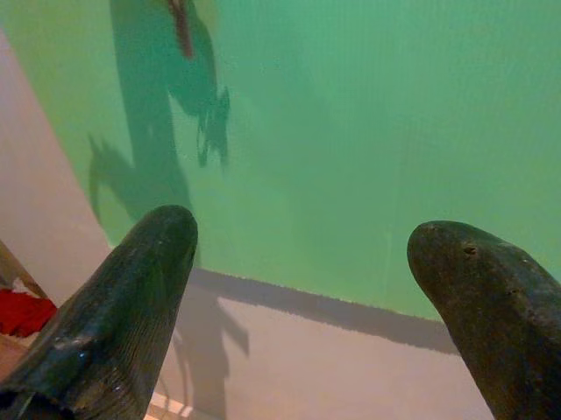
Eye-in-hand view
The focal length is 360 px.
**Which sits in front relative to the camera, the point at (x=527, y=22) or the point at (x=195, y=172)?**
the point at (x=527, y=22)

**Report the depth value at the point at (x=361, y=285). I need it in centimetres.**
about 28.4 cm

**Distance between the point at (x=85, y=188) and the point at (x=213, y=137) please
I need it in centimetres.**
about 16.5 cm

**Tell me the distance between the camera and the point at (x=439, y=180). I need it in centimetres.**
about 21.0 cm

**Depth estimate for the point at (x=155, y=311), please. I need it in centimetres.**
about 7.1 cm

